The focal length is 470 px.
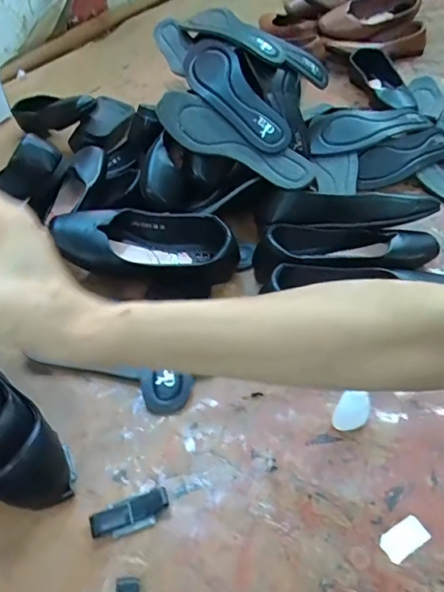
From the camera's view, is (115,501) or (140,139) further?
(140,139)

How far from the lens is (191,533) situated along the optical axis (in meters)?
0.397

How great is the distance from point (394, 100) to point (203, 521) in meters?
0.812

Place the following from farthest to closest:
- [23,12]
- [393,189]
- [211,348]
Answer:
[23,12], [393,189], [211,348]

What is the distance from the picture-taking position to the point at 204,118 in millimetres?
636

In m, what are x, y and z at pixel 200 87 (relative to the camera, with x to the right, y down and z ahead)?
(-0.030, -0.291, 0.654)

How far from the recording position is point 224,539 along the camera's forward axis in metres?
0.395

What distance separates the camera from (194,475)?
1.423ft

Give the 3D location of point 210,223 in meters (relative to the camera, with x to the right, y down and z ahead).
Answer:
(-0.015, -0.092, 0.587)

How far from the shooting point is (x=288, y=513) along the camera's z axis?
15.97 inches

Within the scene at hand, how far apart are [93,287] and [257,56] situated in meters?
0.399

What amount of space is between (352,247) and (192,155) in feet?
0.816

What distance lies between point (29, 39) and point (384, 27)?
830 millimetres

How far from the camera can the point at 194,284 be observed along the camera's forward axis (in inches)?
23.32

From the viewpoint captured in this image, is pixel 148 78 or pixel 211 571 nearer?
pixel 211 571

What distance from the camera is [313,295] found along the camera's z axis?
287mm

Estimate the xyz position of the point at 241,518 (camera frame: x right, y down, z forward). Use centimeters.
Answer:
(1.7, 19.3, 40.6)

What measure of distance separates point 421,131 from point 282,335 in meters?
0.597

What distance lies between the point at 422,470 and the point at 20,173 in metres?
0.583

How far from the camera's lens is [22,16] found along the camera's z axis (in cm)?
110.1

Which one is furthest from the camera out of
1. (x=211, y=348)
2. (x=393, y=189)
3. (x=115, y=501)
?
(x=393, y=189)

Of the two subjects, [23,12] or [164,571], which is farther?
[23,12]

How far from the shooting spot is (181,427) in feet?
1.531
